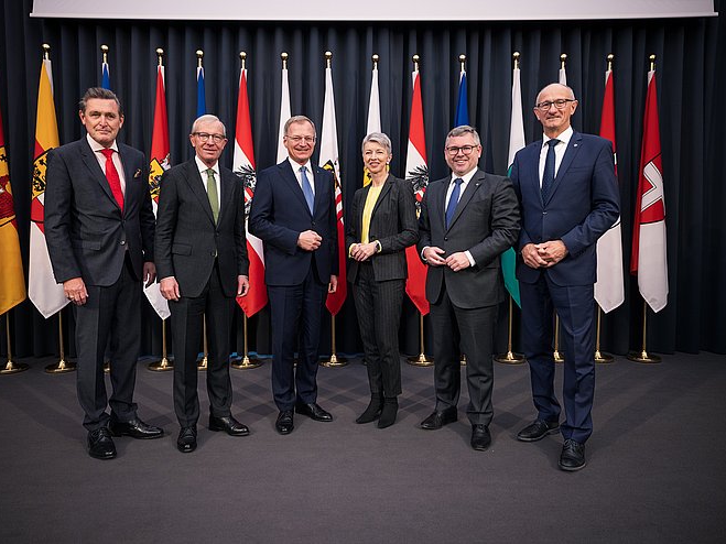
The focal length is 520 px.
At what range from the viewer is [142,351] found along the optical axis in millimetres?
4651

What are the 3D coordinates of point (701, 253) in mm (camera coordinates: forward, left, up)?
(4773, -3042, 164)

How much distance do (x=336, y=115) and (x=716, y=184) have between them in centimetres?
352

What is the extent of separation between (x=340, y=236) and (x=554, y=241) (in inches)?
84.9

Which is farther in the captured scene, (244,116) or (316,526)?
(244,116)

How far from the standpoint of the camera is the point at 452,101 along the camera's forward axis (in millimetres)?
4815

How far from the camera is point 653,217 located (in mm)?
4424

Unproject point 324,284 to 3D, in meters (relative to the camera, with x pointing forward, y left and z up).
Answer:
(3.00, 0.22, -0.07)

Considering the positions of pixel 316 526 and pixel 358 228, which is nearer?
pixel 316 526

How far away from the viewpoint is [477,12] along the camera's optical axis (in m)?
4.43

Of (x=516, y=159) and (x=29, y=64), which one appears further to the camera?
(x=29, y=64)

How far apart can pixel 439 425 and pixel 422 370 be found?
52.3 inches

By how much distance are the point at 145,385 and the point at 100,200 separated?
176 centimetres

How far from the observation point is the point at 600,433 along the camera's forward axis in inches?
114

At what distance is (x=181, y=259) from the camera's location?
8.52 ft

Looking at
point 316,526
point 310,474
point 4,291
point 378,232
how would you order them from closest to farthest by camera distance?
1. point 316,526
2. point 310,474
3. point 378,232
4. point 4,291

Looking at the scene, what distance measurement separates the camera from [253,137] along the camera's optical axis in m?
4.72

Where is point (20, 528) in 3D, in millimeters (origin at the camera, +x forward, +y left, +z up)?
(1922, 1290, -964)

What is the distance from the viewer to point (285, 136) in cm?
291

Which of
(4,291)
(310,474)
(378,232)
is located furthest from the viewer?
(4,291)

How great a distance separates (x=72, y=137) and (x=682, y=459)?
5007 millimetres

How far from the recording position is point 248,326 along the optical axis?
476 cm

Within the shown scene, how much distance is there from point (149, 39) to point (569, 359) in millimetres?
4309
